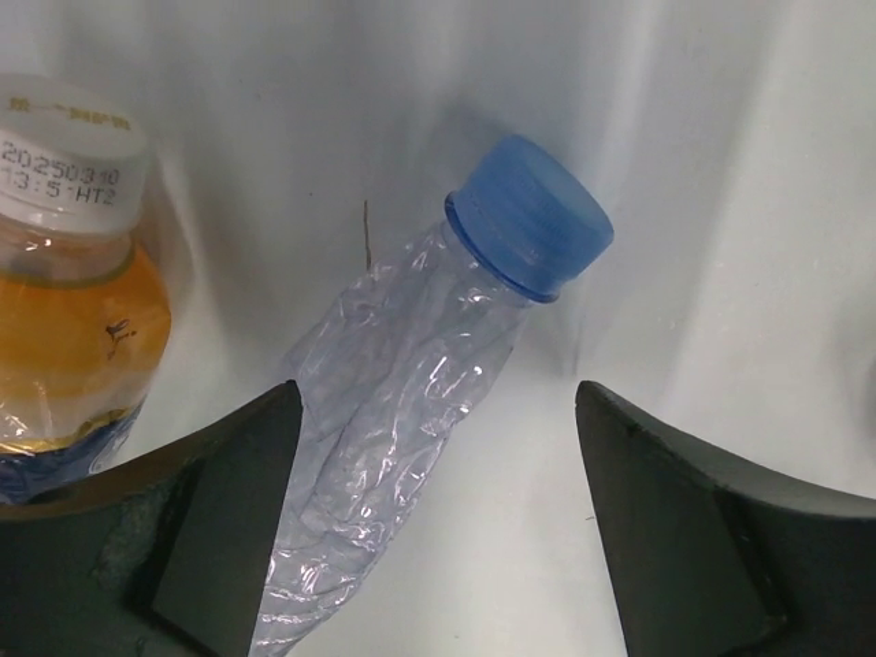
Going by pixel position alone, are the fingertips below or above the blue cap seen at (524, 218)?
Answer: Below.
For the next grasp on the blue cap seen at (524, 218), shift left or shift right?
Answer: Right.
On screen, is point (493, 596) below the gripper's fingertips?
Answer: Yes.
